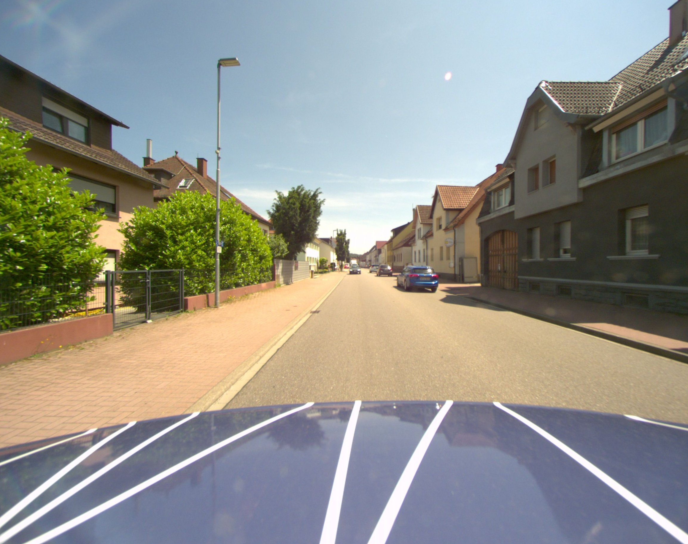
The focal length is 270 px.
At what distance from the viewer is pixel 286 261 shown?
1903cm

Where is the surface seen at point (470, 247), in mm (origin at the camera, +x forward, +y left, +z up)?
(21469, -10380, 2012)

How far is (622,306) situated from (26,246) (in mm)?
14402

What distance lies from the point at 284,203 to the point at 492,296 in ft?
44.9

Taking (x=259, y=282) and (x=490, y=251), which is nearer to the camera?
(x=259, y=282)

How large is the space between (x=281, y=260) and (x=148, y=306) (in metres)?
10.8

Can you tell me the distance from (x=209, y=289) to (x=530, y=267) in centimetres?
1408

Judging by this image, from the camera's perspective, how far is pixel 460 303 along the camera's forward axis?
36.7ft

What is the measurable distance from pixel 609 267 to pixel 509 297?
408 centimetres

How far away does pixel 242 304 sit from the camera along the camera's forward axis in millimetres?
10678

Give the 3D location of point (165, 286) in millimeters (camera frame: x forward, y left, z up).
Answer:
(8178, 5174, -431)

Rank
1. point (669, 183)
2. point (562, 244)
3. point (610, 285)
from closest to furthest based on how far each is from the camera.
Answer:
point (669, 183)
point (610, 285)
point (562, 244)

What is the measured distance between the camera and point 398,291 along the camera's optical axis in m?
16.1

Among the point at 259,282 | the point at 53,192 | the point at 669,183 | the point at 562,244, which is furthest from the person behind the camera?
the point at 259,282

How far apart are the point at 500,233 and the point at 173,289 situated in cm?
1656

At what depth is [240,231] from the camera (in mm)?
12189

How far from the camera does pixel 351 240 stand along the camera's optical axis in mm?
58218

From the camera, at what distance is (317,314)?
9.29 meters

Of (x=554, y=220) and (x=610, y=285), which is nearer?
(x=610, y=285)

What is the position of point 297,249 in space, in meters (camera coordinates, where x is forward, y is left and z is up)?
(19.01, 3.18, 1.56)

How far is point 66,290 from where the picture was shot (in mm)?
5046

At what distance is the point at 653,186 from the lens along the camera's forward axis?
717 centimetres
